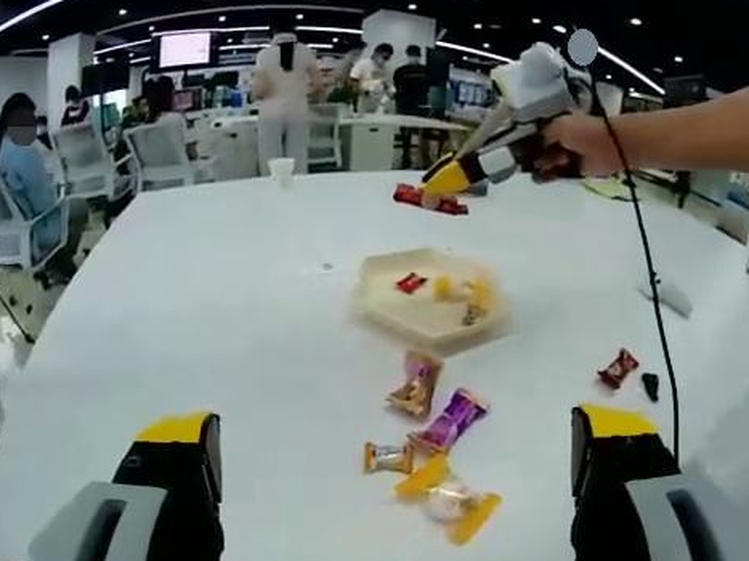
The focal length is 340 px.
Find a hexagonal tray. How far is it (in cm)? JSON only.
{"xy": [429, 322], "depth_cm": 36.1}
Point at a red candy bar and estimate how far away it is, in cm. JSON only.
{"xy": [624, 366], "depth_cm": 30.7}
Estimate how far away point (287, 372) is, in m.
0.286
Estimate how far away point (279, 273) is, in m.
0.407
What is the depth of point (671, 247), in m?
0.620
